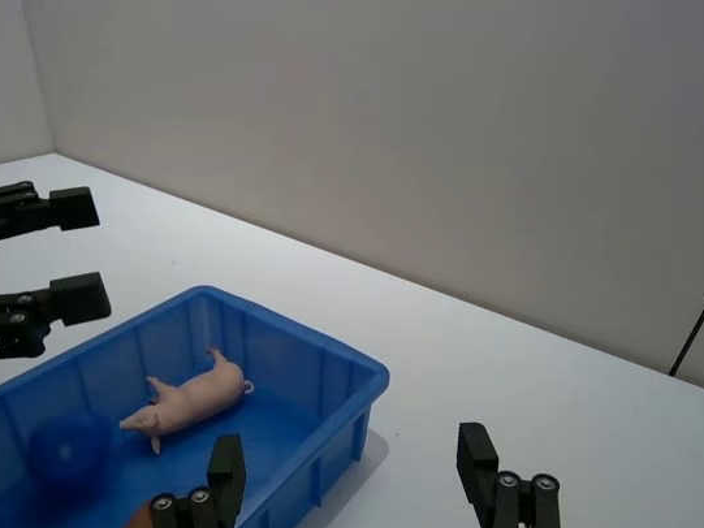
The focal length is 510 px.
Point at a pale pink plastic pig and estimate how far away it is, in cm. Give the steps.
Location: (191, 398)
Opposite edges: (132, 430), (234, 363)
Apparent span = sqrt((234 - 132)^2 + (430 - 363)^2) = 122 px
Actual span: about 8.7 cm
Depth = focal length * actual span / apparent span = 510 * 8.7 / 122 = 36.4 cm
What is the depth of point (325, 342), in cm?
35.9
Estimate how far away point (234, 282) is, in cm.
55.9
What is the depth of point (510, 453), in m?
0.38
